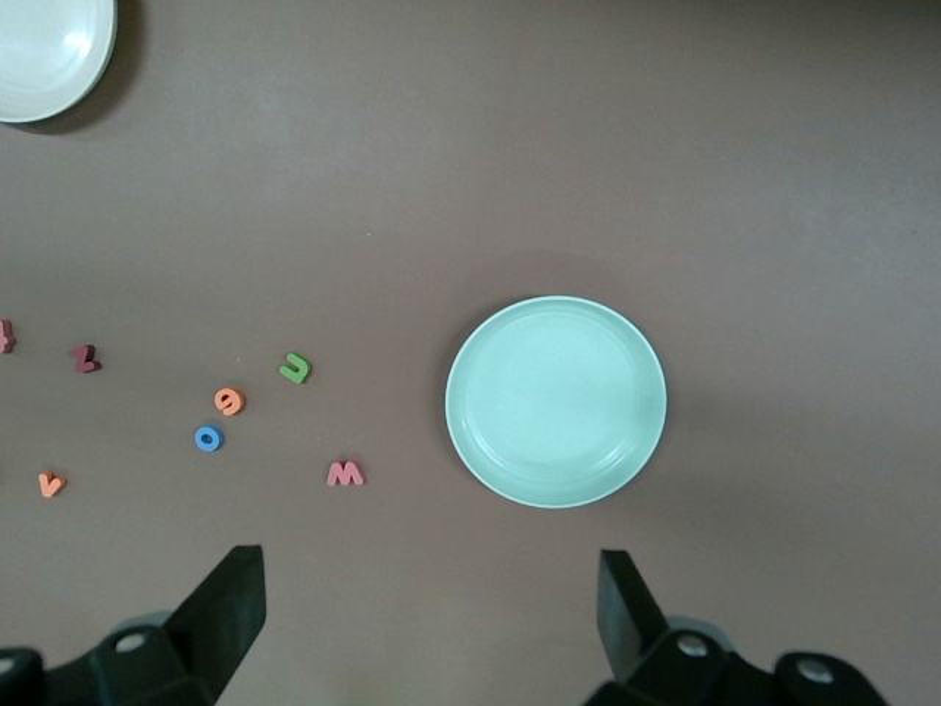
fingertip advance needed to reach the blue plate @ <556, 389> (inches) = 14.4
the blue plate @ <556, 389> left-right offset from the jaws (inches; count right as positive) = 3.6
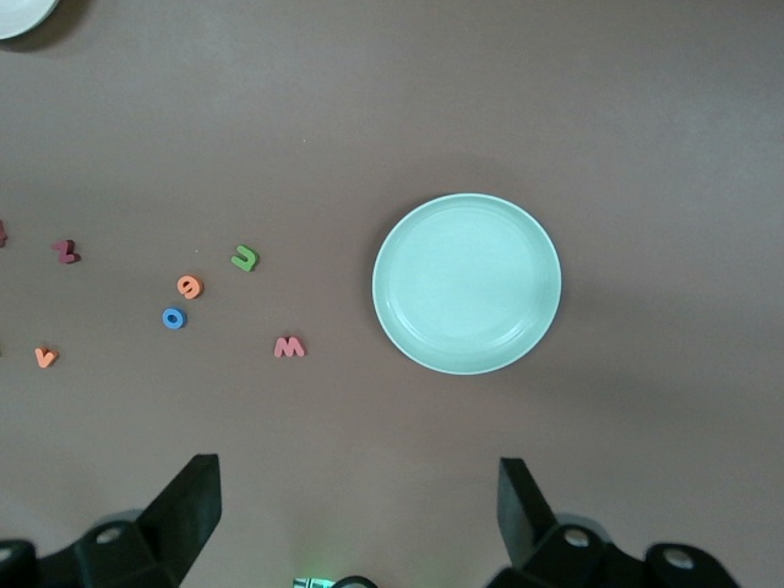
fingertip advance needed to reach the blue plate @ <467, 272> (inches) = 14.1
the blue plate @ <467, 272> left-right offset from the jaws (inches; count right as positive) = 3.6
